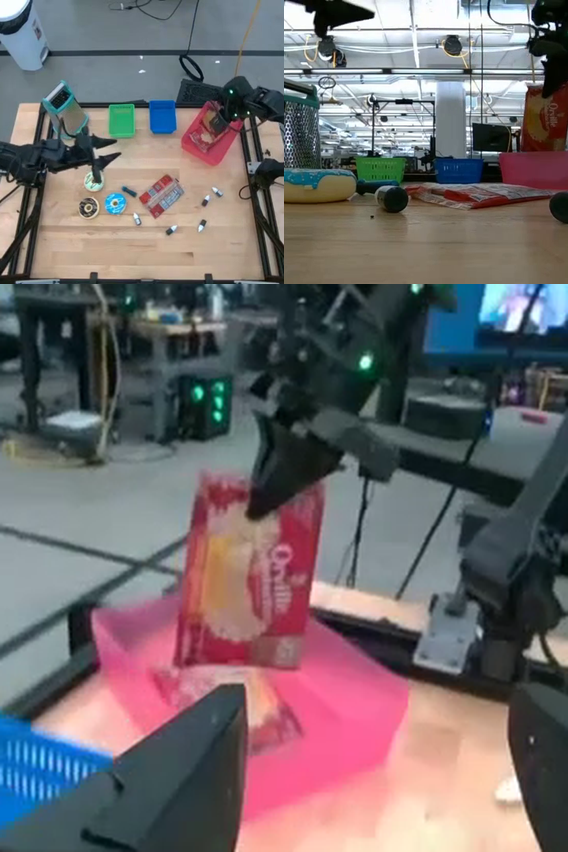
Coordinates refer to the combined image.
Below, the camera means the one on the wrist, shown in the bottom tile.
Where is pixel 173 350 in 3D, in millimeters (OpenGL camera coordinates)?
(-808, 1600, -4989)

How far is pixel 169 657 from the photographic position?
2.107 feet

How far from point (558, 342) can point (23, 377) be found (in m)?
3.898

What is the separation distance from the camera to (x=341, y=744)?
0.496 meters

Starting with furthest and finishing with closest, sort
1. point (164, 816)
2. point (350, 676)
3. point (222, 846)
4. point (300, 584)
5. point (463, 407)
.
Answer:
1. point (463, 407)
2. point (350, 676)
3. point (300, 584)
4. point (222, 846)
5. point (164, 816)

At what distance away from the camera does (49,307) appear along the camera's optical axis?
422.7cm

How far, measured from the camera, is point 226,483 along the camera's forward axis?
48.2 cm

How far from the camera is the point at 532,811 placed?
0.308ft

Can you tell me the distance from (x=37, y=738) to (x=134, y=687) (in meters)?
0.100

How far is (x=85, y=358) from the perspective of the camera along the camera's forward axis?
14.677 ft

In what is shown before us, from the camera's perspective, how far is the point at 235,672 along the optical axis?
23.09 inches

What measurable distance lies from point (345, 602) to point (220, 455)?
395.6 centimetres

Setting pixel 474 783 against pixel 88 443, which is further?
pixel 88 443

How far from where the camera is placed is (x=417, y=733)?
23.18 inches

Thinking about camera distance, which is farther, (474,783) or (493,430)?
(493,430)

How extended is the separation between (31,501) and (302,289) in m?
3.293

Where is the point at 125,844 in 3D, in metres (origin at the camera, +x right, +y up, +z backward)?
(-0.014, -0.025, -0.059)
